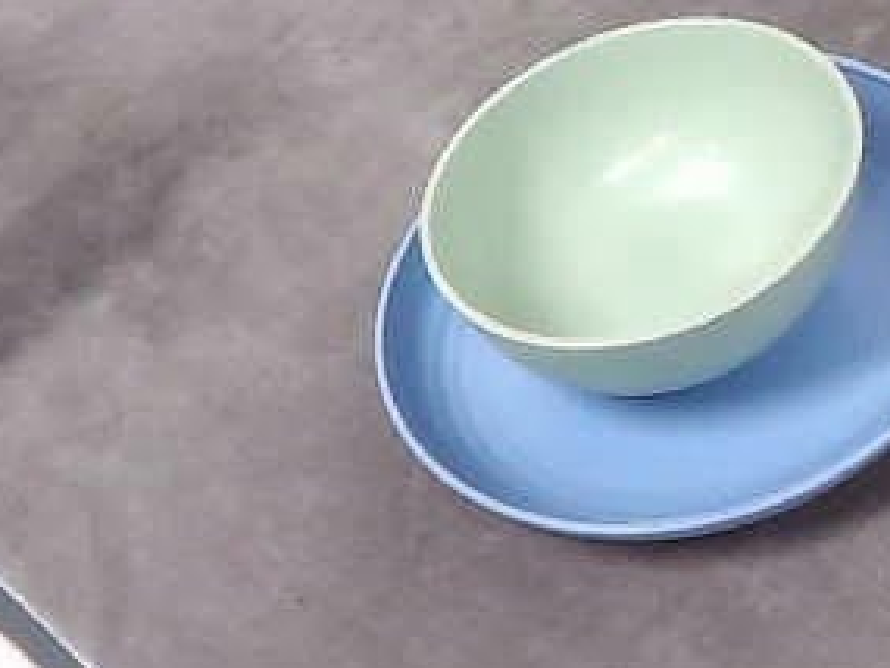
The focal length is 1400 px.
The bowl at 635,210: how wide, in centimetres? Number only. 13.4
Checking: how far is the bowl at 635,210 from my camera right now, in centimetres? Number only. 47.5
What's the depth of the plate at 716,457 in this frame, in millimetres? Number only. 421
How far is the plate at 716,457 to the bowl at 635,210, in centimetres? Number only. 10.4
